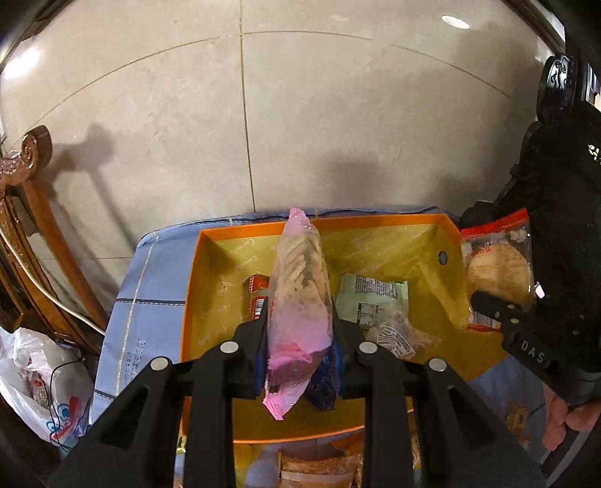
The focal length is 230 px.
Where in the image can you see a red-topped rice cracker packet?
[496, 266]

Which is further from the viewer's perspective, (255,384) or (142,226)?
(142,226)

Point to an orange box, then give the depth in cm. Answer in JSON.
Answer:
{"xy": [375, 219], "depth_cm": 27.3}

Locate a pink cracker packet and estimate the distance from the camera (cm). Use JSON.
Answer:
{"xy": [298, 300], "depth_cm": 9.8}

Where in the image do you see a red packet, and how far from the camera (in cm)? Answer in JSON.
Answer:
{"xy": [257, 296], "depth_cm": 30.3}

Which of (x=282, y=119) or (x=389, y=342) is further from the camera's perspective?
(x=282, y=119)

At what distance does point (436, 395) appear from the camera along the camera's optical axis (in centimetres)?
5.0

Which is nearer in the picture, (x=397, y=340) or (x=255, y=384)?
(x=255, y=384)

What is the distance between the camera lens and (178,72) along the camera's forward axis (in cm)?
20.1

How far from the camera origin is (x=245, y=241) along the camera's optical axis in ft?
0.880

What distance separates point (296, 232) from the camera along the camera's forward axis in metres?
0.133

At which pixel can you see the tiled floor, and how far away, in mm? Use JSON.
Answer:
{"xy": [300, 112], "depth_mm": 266}

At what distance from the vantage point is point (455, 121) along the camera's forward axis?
0.856ft

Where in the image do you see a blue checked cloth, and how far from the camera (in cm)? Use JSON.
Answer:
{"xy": [150, 285], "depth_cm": 32.5}

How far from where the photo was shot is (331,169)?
1.097 ft

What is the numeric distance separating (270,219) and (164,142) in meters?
0.216

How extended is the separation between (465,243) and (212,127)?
1.067ft

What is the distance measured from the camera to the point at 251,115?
0.264 metres

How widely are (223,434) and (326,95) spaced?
0.325 metres

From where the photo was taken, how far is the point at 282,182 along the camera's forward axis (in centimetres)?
34.9

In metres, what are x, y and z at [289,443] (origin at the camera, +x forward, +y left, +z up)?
(0.189, 0.008, -0.215)

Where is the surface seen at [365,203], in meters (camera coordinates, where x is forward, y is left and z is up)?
(0.387, -0.122, 0.081)

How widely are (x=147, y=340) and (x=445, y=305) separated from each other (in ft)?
1.443
